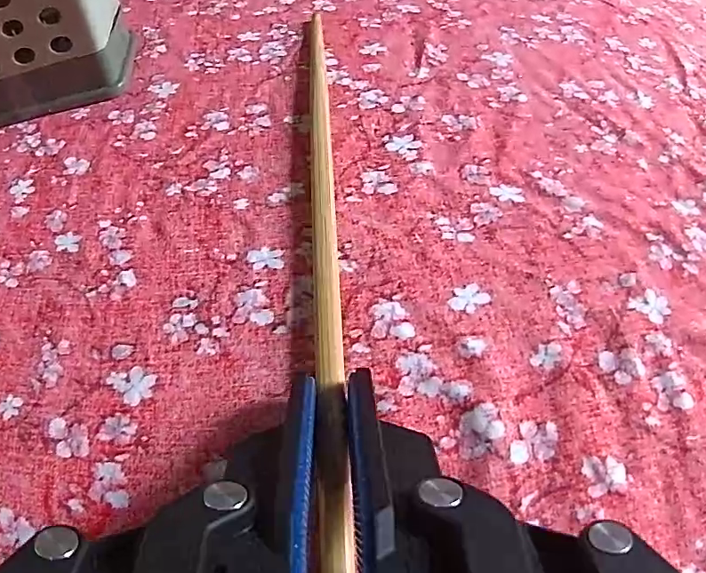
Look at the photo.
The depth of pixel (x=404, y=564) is 72 millimetres.
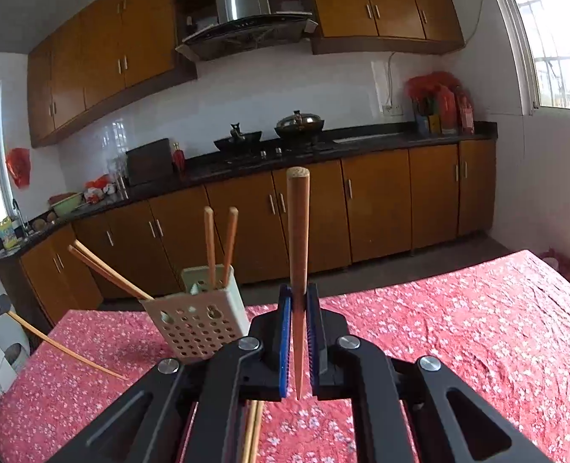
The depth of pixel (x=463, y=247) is 1554 millimetres.
